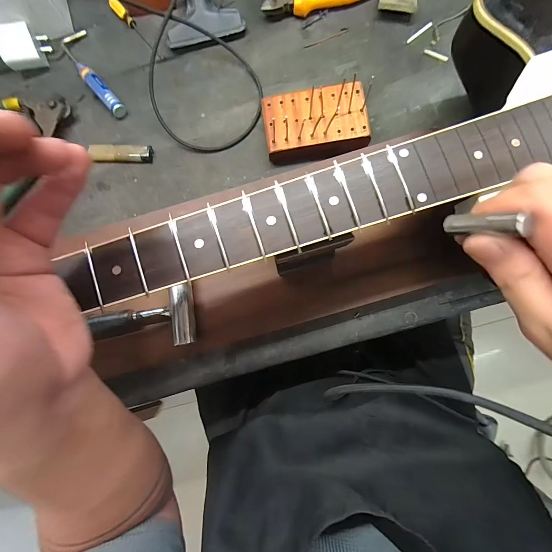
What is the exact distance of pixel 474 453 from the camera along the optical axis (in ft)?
0.78

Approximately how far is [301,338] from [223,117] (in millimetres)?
301

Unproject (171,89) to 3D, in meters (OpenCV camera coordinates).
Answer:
(-0.141, -0.253, 0.364)

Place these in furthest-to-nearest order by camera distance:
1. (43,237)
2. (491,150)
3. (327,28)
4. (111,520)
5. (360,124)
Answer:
(327,28) → (360,124) → (111,520) → (491,150) → (43,237)

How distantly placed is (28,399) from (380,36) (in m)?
0.50

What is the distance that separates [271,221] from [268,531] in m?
0.24

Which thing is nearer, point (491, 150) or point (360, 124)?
point (491, 150)

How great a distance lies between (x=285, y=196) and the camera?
0.650 feet

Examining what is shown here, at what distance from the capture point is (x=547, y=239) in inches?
5.17

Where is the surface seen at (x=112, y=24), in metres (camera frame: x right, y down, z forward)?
(-0.231, -0.357, 0.381)

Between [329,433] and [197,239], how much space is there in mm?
233

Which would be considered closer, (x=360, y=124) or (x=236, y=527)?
(x=236, y=527)

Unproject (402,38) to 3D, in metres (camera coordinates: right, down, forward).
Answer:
(0.166, -0.313, 0.354)

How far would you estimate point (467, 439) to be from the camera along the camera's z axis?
0.24 metres

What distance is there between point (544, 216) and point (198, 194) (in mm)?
319

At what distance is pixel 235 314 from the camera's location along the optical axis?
0.31 metres

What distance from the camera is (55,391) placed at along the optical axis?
0.14m

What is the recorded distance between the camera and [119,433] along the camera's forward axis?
217 millimetres

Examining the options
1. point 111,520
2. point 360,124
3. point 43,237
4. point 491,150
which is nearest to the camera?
point 43,237

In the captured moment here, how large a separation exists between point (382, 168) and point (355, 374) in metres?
0.28

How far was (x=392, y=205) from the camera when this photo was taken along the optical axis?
19.8cm

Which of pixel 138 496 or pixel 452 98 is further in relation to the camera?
pixel 452 98

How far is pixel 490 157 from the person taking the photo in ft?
0.66
